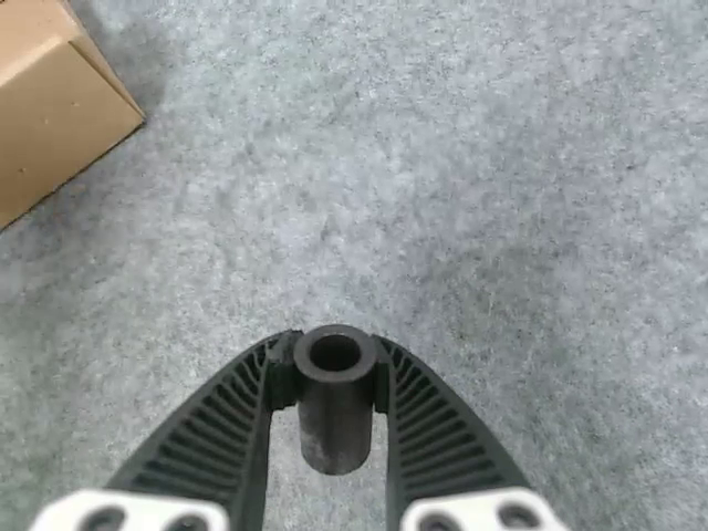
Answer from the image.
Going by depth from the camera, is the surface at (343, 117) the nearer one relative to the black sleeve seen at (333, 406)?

No.

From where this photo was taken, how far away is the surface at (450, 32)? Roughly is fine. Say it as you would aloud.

Two hundred eighty-five millimetres.

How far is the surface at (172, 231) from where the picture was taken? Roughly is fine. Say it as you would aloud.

Two hundred seventy millimetres.

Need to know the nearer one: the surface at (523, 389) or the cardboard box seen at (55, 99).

The surface at (523, 389).

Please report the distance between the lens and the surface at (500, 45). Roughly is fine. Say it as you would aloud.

Two hundred seventy-six millimetres.

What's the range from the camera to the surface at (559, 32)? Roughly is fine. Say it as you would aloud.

Two hundred seventy-three millimetres.

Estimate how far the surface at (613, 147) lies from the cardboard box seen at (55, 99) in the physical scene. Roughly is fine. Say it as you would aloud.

Two hundred eighty-one millimetres.

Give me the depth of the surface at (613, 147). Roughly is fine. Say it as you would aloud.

Two hundred forty-four millimetres.

